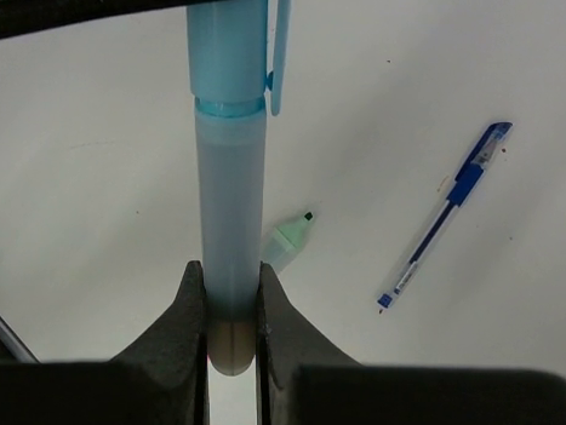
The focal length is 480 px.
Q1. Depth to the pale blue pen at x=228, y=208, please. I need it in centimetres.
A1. ~9.9 cm

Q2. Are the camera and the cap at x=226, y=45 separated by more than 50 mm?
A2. yes

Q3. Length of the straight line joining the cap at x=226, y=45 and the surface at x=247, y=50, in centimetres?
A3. ~0.4 cm

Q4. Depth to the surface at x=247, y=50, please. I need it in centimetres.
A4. ~8.0 cm

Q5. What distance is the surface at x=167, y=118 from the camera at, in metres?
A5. ~0.386 m

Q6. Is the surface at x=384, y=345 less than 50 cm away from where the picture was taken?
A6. yes

